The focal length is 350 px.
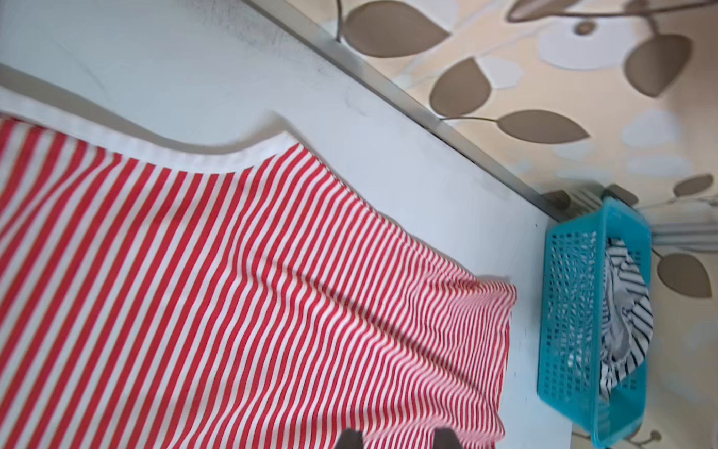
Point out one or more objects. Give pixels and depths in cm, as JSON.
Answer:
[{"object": "blue basket", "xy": [569, 318], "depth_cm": 50.0}]

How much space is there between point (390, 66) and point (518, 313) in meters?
0.387

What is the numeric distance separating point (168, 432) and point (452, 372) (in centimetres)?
30.6

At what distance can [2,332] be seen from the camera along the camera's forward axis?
0.697 feet

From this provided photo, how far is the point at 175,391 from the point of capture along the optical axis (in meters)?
0.254

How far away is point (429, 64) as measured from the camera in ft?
1.208

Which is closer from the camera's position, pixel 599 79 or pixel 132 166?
pixel 132 166

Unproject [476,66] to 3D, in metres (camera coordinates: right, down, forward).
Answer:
(0.121, -0.150, 0.353)

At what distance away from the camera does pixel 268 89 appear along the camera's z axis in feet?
1.014

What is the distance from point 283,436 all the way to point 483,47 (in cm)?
37.5

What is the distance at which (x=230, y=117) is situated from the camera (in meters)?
0.290

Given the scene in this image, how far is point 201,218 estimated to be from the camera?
0.889 ft

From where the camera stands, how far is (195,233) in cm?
26.8

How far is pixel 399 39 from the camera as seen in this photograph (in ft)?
1.139

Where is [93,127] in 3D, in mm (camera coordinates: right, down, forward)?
(-163, -55, 242)

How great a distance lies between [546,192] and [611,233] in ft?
0.482

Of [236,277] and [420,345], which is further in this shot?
[420,345]

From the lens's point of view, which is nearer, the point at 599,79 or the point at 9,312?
the point at 9,312
